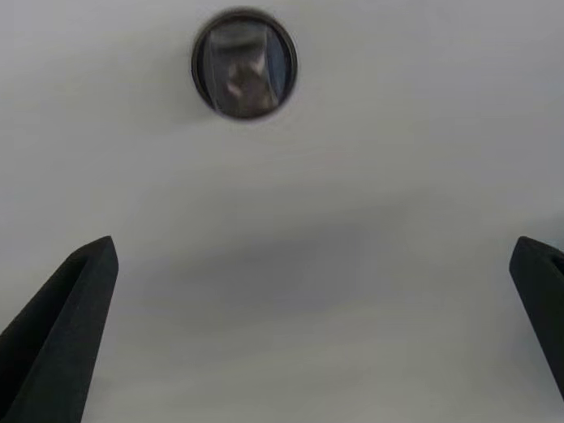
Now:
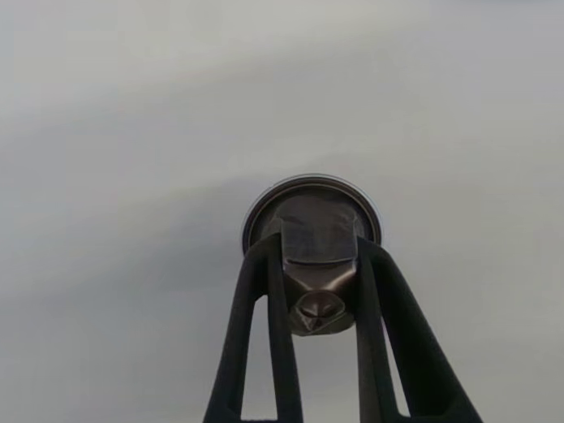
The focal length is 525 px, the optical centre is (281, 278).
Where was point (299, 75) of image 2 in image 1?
out of view
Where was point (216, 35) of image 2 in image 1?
out of view
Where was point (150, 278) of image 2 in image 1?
out of view
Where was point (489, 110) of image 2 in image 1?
out of view
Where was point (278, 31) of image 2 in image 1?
out of view
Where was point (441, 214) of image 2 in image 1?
out of view
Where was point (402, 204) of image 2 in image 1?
out of view
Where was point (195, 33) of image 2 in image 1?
out of view
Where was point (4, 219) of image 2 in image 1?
out of view
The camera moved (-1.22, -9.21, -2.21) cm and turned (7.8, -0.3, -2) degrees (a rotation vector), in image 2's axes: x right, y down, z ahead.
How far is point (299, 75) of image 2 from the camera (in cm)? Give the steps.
In image 1: out of view, so can't triangulate
Depth by eye ≈ 16.6 cm
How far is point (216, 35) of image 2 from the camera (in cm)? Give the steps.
In image 1: out of view, so can't triangulate
Depth by eye ≈ 16.2 cm
